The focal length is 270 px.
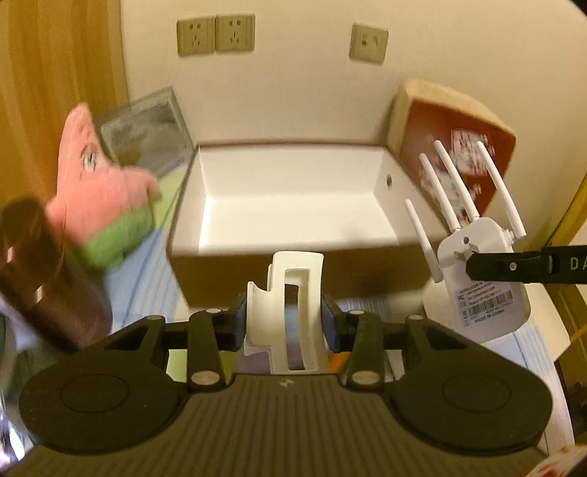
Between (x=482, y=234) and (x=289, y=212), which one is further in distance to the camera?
(x=289, y=212)

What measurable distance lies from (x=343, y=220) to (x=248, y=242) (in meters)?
0.170

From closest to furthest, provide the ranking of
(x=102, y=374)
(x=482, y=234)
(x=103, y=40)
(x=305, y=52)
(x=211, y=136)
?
(x=102, y=374) < (x=482, y=234) < (x=103, y=40) < (x=305, y=52) < (x=211, y=136)

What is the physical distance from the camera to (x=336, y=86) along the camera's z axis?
555 mm

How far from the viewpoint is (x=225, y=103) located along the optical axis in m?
0.563

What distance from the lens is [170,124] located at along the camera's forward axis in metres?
0.523

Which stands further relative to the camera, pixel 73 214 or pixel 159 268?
pixel 159 268

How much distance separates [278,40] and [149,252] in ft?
1.596

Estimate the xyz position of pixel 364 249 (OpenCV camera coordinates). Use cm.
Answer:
(8.0, 1.7, 27.2)

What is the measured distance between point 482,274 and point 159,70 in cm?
66.6

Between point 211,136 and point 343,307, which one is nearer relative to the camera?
point 343,307

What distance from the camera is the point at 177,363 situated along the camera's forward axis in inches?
10.56

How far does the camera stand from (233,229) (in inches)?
17.28

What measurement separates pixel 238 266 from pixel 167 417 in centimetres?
22.2

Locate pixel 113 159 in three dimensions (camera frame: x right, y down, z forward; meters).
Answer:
(-0.318, -0.135, 0.419)

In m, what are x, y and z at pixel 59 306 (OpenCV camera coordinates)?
(-0.223, 0.073, 0.193)

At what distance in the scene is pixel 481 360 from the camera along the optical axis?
5.6 centimetres

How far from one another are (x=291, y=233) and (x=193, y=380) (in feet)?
1.256

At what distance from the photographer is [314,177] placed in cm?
49.0

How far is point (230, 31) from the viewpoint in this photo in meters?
0.447

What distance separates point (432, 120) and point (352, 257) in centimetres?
30.9

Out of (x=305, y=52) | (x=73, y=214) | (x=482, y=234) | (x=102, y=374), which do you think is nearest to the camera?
(x=102, y=374)

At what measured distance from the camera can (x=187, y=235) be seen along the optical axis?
1.065 ft
